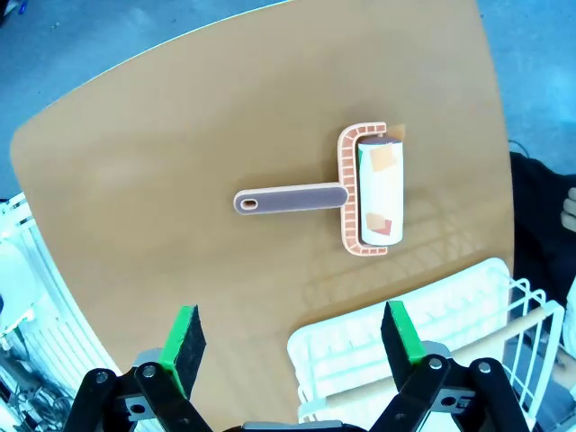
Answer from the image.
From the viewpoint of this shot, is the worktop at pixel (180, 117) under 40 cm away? yes
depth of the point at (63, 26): approx. 85.4 cm
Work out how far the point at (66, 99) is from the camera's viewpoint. approx. 28.4 cm
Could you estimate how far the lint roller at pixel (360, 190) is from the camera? approx. 31.8 cm
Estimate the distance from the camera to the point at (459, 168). approx. 33.3 cm
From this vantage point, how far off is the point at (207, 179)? approx. 32.6 cm
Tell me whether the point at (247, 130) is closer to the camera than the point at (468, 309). yes
